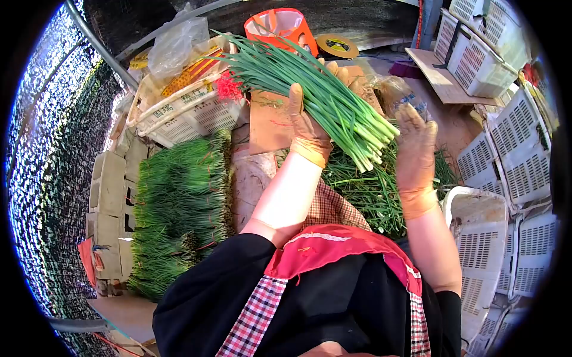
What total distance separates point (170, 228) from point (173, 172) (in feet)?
1.08

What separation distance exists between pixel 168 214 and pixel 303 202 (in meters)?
0.94

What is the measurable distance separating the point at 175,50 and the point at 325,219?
109.9 centimetres

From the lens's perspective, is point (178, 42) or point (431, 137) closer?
point (431, 137)

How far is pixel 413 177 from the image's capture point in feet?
0.72

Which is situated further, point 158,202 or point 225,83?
point 158,202

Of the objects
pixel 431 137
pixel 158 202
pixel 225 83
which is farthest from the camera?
pixel 158 202

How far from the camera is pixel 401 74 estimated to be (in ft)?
3.05

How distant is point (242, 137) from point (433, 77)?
3.934ft

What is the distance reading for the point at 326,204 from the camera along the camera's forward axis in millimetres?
456

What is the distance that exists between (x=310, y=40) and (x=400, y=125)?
2.259ft

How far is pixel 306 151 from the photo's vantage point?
0.29 meters

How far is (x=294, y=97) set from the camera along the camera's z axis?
24.4cm

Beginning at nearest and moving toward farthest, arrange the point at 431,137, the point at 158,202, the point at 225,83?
1. the point at 431,137
2. the point at 225,83
3. the point at 158,202

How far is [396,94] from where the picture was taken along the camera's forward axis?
805 millimetres

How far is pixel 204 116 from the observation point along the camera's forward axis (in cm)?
84.7

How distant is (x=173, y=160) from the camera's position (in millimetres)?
998

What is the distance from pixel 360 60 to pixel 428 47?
60.8 cm

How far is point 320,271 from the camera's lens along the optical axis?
18.0 cm

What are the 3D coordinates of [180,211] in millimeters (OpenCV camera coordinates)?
(-575, 207, 866)

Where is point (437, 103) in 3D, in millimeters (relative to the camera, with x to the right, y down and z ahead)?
(1042, -480, 865)

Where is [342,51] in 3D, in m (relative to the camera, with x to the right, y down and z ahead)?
(0.296, -0.638, 0.774)
